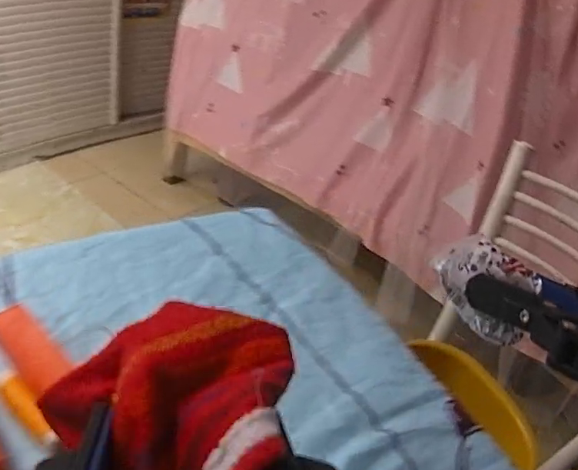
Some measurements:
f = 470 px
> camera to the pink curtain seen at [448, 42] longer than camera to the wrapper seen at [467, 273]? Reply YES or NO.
YES
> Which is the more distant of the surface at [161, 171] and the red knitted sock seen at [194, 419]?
surface at [161, 171]
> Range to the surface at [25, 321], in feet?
0.8
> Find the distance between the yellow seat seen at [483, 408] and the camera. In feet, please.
1.6
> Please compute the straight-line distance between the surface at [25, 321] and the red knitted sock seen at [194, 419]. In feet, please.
0.6
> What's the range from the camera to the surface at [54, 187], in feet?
6.0
